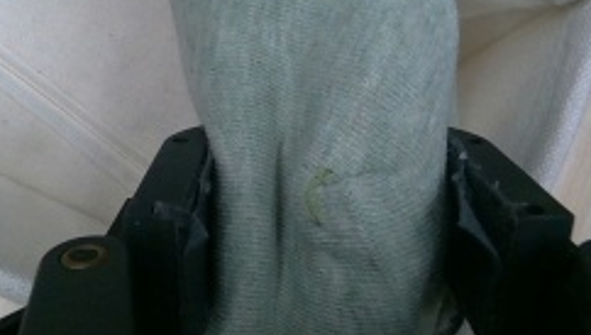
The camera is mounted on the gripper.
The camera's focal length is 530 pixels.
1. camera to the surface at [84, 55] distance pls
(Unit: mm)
around 195 mm
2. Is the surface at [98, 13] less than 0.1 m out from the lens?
no
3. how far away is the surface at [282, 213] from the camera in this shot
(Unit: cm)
around 8.7 cm
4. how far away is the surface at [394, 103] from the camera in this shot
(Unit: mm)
around 83 mm
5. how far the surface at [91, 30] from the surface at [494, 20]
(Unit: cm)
around 14.2 cm
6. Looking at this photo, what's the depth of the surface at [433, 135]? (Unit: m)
around 0.087 m
